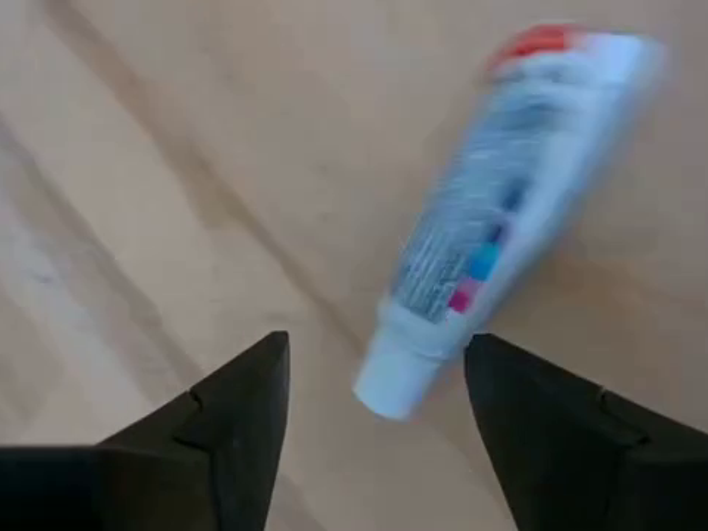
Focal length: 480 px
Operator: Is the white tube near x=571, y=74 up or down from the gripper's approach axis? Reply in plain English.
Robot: The gripper should go up.
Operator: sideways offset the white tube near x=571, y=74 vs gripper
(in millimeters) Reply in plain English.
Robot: I'd say 40mm to the right.
